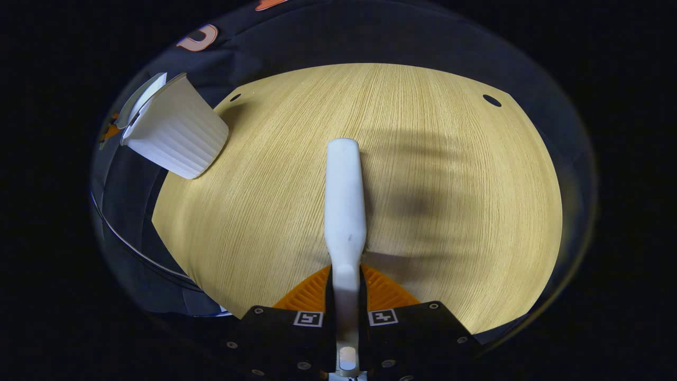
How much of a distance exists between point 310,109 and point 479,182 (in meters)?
0.322

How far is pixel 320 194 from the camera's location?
218 mm

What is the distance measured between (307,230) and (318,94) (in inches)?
12.70

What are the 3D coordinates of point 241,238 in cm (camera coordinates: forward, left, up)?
(23.3, 14.0, -5.4)

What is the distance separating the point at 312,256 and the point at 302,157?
6.27 inches

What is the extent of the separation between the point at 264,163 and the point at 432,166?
25.6 centimetres

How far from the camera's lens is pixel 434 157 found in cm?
19.5

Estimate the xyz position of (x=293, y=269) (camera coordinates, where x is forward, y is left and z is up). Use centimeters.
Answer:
(19.5, 4.9, -8.6)

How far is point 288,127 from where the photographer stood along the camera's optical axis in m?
0.284

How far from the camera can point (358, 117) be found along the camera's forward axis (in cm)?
24.9

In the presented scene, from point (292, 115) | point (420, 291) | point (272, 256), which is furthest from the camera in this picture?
point (292, 115)

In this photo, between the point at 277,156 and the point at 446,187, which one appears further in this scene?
the point at 277,156

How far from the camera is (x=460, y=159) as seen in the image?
18.5 centimetres

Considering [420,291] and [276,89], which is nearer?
[420,291]

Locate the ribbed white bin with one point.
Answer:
(174, 132)

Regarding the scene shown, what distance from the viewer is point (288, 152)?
260 millimetres

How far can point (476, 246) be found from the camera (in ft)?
0.490

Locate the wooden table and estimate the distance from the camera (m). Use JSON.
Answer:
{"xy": [423, 158], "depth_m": 0.199}

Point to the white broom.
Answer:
[345, 201]

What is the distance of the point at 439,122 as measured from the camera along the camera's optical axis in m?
0.208
